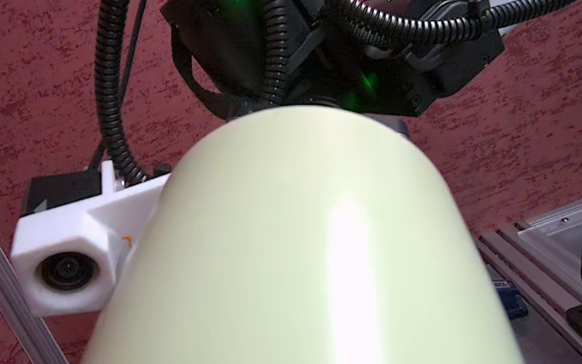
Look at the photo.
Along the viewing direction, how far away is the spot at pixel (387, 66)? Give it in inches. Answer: About 8.9 inches.
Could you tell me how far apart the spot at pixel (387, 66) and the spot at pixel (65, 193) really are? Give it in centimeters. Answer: Just about 15.7 centimeters.
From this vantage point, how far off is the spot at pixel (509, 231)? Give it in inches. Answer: Depth: 28.8 inches.
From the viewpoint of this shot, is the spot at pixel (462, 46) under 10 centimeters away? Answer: no
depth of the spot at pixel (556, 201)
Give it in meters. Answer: I'd say 0.742 meters.
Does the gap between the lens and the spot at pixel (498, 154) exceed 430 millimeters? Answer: yes
